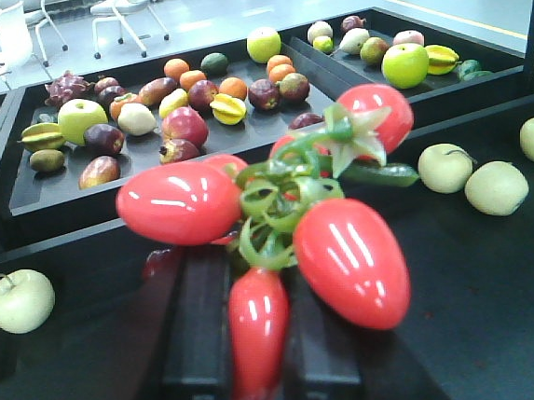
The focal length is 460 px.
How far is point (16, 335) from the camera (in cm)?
64.5
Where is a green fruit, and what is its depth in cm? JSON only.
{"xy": [215, 63], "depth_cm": 141.4}
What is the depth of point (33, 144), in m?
1.097
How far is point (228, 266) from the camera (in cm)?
10.6
